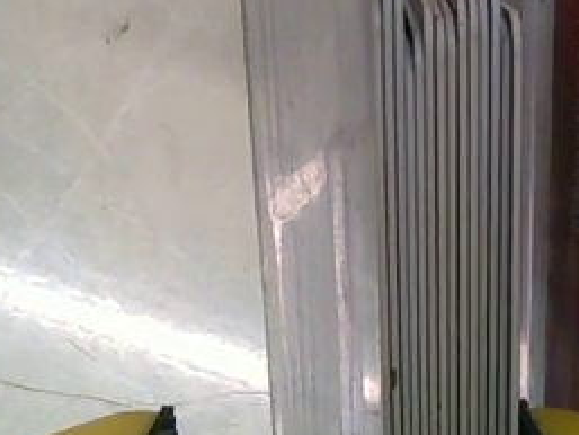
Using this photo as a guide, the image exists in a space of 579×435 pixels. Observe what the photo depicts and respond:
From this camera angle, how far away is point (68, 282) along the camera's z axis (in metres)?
0.151

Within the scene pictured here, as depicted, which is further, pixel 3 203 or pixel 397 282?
pixel 3 203

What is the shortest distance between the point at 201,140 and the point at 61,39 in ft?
0.087

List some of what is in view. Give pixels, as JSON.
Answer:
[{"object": "clear box", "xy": [303, 143]}]

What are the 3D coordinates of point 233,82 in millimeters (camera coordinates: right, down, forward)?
(-9, -21, 135)

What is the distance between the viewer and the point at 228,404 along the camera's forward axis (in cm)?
15.6

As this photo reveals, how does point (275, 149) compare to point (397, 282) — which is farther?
point (275, 149)

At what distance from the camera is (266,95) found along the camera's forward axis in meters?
0.135

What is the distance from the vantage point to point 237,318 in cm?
15.0

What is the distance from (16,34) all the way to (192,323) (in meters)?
0.055

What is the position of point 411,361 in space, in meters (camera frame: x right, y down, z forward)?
(0.011, 0.013, 0.079)

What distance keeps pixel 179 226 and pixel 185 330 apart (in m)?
0.019

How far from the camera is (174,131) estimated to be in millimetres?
139

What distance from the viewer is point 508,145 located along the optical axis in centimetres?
7.4

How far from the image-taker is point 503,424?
0.270 ft

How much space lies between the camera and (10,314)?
0.509ft

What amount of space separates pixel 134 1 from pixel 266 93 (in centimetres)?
2.4
